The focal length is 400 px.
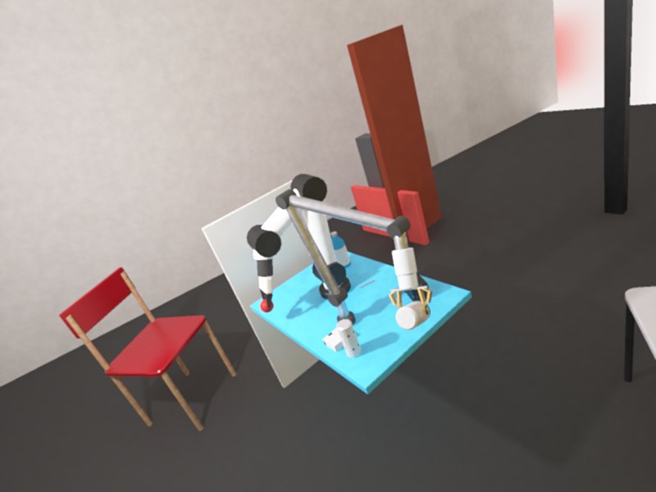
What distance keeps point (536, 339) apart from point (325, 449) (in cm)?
116.7

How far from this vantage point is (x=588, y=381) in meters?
1.70

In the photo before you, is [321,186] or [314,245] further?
[321,186]

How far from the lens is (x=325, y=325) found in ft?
5.17

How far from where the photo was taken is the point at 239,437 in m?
2.03

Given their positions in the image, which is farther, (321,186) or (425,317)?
(321,186)

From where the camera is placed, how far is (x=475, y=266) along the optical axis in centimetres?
267.0

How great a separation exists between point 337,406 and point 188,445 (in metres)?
0.83

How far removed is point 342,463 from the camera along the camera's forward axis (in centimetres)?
172.9

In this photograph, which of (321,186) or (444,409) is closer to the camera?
(321,186)

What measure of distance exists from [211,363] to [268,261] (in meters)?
1.40

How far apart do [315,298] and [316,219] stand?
38.6cm

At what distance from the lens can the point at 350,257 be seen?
1986 millimetres

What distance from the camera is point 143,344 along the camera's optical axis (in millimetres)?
2214

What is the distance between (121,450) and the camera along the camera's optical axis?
7.245 ft

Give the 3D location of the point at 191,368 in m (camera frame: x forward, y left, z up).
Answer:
(2.663, 0.919, -0.825)

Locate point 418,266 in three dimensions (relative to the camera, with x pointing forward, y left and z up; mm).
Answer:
(2873, -658, -152)
